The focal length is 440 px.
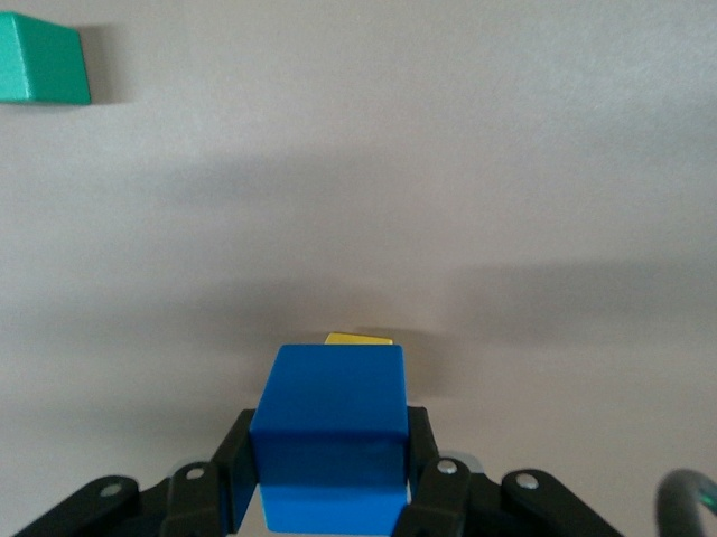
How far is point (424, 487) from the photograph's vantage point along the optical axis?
0.107 meters

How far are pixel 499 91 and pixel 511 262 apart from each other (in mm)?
111

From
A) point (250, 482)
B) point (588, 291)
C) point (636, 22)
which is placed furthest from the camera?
point (588, 291)

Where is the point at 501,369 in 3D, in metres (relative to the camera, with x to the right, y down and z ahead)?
(0.105, 0.075, 0.324)

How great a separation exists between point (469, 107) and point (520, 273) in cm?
11.6

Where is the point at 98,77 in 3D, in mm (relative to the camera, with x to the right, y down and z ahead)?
(-187, -137, 305)

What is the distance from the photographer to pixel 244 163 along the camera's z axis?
306 millimetres

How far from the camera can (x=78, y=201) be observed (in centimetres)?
33.9

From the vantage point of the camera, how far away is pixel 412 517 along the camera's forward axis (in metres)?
0.089

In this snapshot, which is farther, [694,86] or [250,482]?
[694,86]

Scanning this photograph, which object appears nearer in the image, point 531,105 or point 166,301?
point 531,105

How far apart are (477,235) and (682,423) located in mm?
207

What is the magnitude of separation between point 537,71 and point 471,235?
0.108m

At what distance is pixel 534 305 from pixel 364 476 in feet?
0.692

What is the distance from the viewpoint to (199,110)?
300 millimetres

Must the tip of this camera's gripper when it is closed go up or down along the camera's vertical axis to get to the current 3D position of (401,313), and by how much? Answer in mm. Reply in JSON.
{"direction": "up", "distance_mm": 27}

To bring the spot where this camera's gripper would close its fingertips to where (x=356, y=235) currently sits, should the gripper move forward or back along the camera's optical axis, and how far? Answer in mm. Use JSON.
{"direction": "forward", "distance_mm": 146}

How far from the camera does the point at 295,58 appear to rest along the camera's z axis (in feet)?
0.916

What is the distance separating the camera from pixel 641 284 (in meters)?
0.287

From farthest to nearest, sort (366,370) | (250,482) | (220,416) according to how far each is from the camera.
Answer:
(220,416)
(366,370)
(250,482)

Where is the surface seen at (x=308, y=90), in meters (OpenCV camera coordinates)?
(-0.035, -0.119, 0.284)

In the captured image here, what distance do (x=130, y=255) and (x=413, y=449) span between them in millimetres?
304

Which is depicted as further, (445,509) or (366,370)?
(366,370)

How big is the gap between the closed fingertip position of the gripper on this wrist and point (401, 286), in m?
0.164

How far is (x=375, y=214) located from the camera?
11.89 inches

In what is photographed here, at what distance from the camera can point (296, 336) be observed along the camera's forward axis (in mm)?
343

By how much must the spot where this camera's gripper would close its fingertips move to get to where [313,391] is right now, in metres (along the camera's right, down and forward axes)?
(-0.006, -0.018, -0.014)
